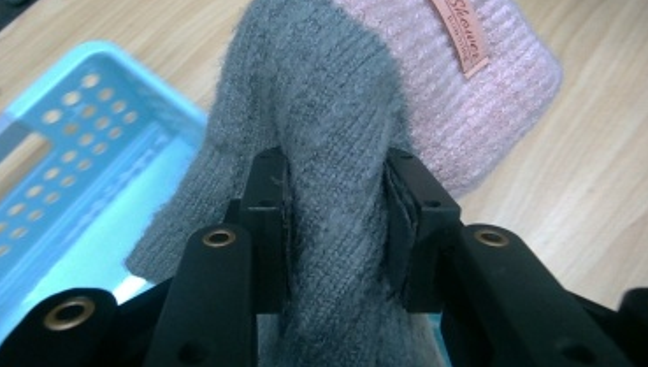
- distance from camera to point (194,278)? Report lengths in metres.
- Close to 0.063 m.
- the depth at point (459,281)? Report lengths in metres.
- It's about 0.071 m away.
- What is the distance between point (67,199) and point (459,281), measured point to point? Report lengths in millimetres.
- Just about 277 mm.
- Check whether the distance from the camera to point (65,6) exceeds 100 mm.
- Yes.
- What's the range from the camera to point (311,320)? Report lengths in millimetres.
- 90 mm.
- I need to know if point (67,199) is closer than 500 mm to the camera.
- Yes.
